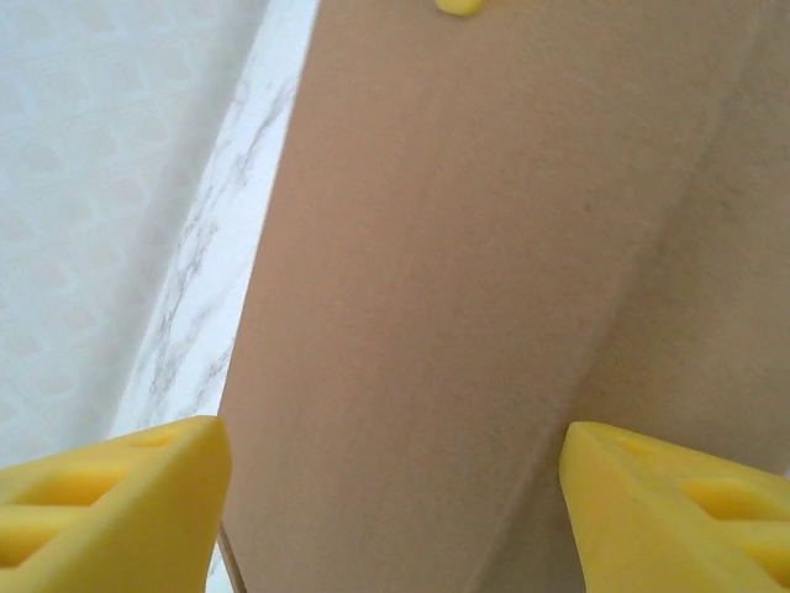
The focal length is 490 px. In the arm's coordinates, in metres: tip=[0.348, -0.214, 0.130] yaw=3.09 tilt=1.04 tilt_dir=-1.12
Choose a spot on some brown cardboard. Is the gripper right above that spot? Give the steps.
Brown cardboard: pixel (464, 290)
Going straight down, the gripper lands at: (461, 449)
Offset right in the picture ≈ 0.005 m
Offset up in the picture ≈ 0.036 m
Picture right, in the arm's axes = (cos(yaw), sin(yaw)) = (cos(3.09), sin(3.09)) = (-0.999, 0.052)
Picture up, in the arm's axes = (-sin(yaw), cos(yaw)) = (-0.052, -0.999)
Move = offset right · picture right + offset up · picture up = 0.005 · (-0.999, 0.052) + 0.036 · (-0.052, -0.999) = (-0.007, -0.036) m
Goal = tip + move = (0.348, -0.214) + (-0.007, -0.036) = (0.341, -0.250) m
Distance to move = √((-0.007)² + (-0.036)²) = 0.037 m
Lined up (within 0.02 m)? 0.037 ≥ 0.02, so no
